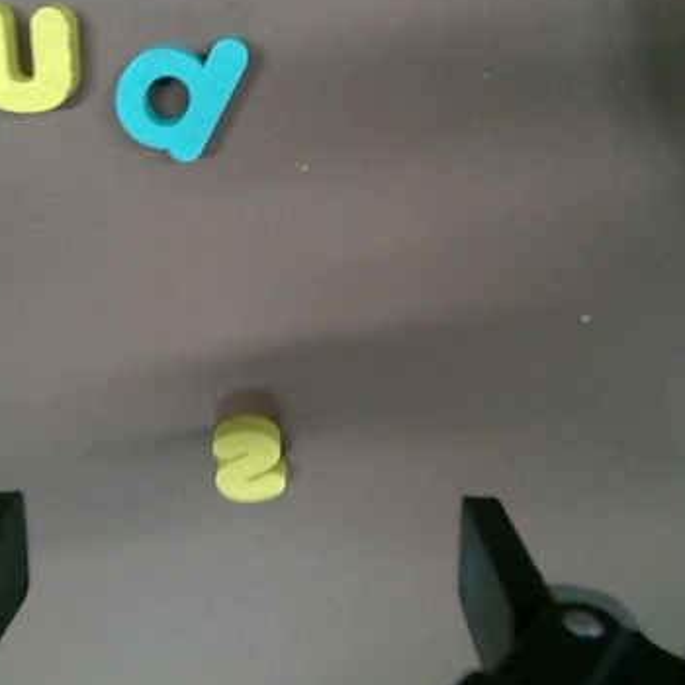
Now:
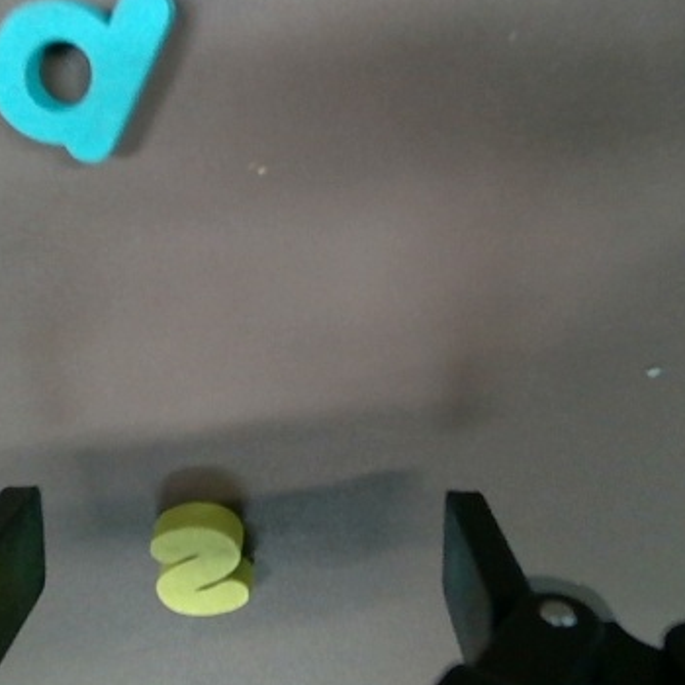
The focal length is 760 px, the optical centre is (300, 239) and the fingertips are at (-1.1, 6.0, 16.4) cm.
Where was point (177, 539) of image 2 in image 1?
[233, 440]
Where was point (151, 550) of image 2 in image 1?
[213, 449]
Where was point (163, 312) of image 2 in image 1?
[229, 269]
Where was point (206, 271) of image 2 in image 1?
[262, 239]
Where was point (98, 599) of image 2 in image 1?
[168, 490]
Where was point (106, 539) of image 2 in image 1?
[176, 442]
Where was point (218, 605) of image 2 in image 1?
[261, 493]
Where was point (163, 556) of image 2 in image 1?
[222, 454]
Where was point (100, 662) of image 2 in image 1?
[166, 541]
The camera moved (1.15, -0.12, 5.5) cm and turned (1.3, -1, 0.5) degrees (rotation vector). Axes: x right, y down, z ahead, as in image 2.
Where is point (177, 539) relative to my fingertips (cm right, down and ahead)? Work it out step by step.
Match in image 1: (233, 440)
Lens distortion: small
Corrected for the turn = (233, 440) rotated by (-1.3, 1, -0.5) degrees = (248, 459)
Shift in y = 459 - 539 = -80 px
Pixels from centre = 459 - 239 = 220 px
Depth = (focal length × move down - pixels from centre × move ahead) / shift = (760 × (-0.12) - 220 × 5.5) / (-80) = (-91.2 - 1210) / (-80) = -1301.2 / (-80) = 16.3 cm
Right of the camera = (x - centre x) × depth / focal length = (177 - 300) × 16.3 / 760 = -2.6 cm
Down from the camera = (y - centre y) × depth / focal length = (539 - 239) × 16.3 / 760 = 6.4 cm
From the fingertips = (right, down, depth) - fingertips = (-2.6, 6.4, 16.3) - (-1.1, 6.0, 16.4) = (-1.5, 0.4, -0.1) cm
Would closing now pinch that exact spot? yes
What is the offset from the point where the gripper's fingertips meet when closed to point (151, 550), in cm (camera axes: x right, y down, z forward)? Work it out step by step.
Match in image 1: (213, 449)
Lens distortion: small
Corrected for the turn = (213, 449) rotated by (-1.3, 1, -0.5) degrees = (228, 468)
Shift in y = 468 - 550 = -82 px
Pixels from centre = 468 - 239 = 229 px
Depth = (focal length × move down - pixels from centre × move ahead) / shift = (760 × (-0.12) - 229 × 5.5) / (-82) = (-91.2 - 1259.5) / (-82) = -1350.7 / (-82) = 16.5 cm
Right of the camera = (x - centre x) × depth / focal length = (151 - 300) × 16.5 / 760 = -3.2 cm
Down from the camera = (y - centre y) × depth / focal length = (550 - 239) × 16.5 / 760 = 6.8 cm
From the fingertips = (right, down, depth) - fingertips = (-3.2, 6.8, 16.5) - (-1.1, 6.0, 16.4) = (-2.1, 0.8, 0.1) cm
Would closing now pinch that exact spot? maybe
